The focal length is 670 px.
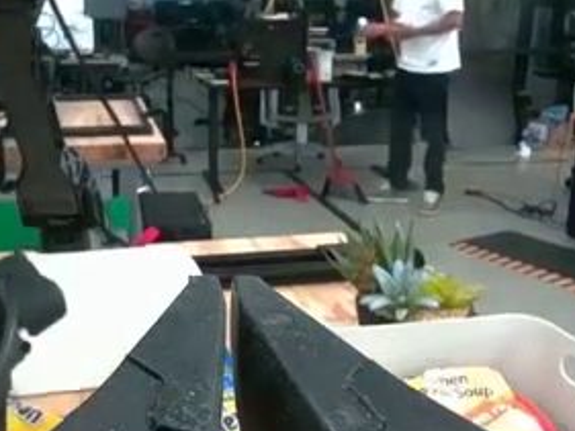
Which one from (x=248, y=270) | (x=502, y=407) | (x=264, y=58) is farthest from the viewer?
(x=264, y=58)

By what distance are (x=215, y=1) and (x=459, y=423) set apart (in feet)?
14.134

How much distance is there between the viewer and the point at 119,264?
2.076 feet

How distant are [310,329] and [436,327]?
463 mm

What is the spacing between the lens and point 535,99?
518.3cm

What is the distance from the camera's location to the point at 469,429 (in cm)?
6.5

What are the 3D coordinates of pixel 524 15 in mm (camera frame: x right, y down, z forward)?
(1632, -1411, 4958)

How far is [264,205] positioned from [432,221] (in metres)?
0.928

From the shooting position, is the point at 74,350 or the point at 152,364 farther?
the point at 74,350

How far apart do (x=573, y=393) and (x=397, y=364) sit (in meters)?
0.119

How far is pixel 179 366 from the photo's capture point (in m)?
0.073

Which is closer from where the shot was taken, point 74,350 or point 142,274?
point 74,350

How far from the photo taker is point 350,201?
13.493 ft

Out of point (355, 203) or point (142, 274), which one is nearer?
point (142, 274)

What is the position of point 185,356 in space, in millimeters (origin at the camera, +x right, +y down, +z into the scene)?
(-12, 16, 75)

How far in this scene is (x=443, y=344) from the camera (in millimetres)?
534

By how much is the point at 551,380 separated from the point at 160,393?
51.5 centimetres

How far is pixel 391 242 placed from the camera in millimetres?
627

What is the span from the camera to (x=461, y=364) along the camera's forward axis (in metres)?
0.541

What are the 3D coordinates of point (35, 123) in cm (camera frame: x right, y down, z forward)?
(-23.8, -8.7, 60.1)

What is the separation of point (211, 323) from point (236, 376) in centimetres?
1.5

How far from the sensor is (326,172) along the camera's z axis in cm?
459.2

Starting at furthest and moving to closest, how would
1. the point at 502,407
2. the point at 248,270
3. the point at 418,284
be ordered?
1. the point at 248,270
2. the point at 418,284
3. the point at 502,407
